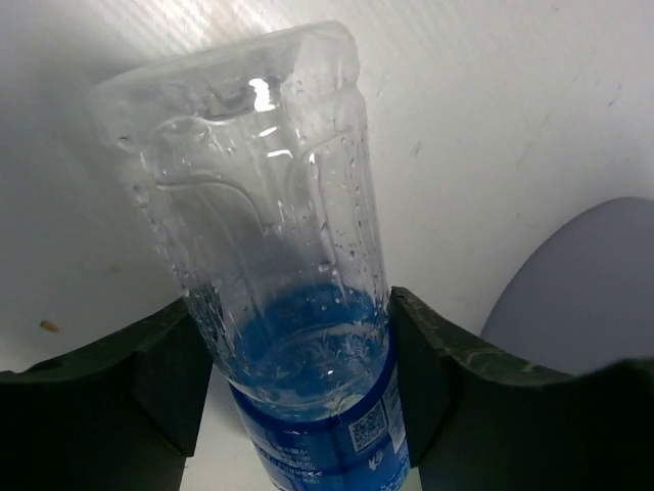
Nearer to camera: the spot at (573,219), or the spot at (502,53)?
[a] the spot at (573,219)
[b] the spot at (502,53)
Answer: b
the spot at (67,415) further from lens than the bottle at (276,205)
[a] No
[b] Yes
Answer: a
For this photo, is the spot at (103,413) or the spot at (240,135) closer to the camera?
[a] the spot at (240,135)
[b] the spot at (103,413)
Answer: b
